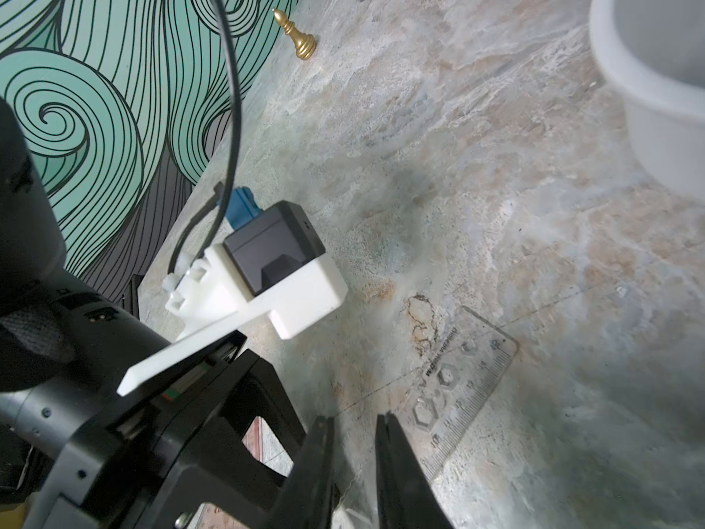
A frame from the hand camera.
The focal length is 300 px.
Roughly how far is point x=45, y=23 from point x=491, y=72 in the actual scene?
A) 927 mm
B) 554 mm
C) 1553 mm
B) 554 mm
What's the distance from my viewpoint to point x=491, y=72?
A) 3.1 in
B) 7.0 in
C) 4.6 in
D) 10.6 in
B) 7.0 in
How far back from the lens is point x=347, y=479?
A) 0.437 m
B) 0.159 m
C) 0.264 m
B) 0.159 m
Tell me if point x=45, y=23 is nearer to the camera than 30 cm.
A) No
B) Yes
A) No
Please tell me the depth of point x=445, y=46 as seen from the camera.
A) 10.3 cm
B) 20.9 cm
B) 20.9 cm
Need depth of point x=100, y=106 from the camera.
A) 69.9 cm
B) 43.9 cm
B) 43.9 cm
